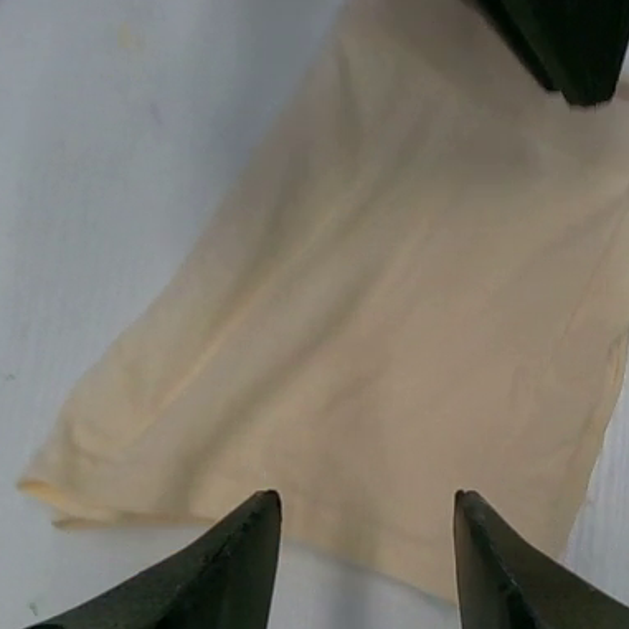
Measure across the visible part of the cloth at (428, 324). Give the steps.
Actual size ≈ 17.5 cm
Opposite edges: (201, 237), (616, 396)
Size in the image = √((616 − 201)² + (396 − 237)²) = 444 px
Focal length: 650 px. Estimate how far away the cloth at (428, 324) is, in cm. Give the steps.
Distance from the camera = focal length × actual size ÷ size in the image = 650 × 17.5 ÷ 444 = 25.6 cm
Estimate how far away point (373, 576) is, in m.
0.239
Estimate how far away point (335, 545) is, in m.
0.240
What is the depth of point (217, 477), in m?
0.244
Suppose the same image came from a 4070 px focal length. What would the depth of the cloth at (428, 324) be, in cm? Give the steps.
Distance from the camera = focal length × actual size ÷ size in the image = 4070 × 17.5 ÷ 444 = 160.4 cm
